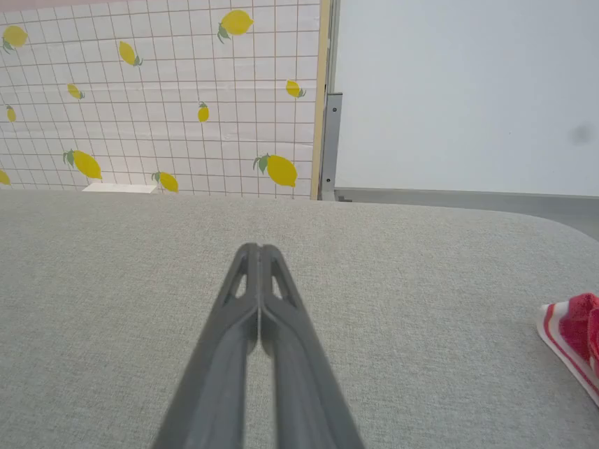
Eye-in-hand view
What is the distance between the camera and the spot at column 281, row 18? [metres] The spot at column 281, row 18 sits about 0.765 metres away.
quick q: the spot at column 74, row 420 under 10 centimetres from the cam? No.
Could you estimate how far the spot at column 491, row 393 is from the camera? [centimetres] Estimated at 22.5 centimetres.
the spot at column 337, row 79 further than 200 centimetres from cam No.
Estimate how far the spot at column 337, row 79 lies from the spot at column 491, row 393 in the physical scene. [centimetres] My estimate is 88.9 centimetres.
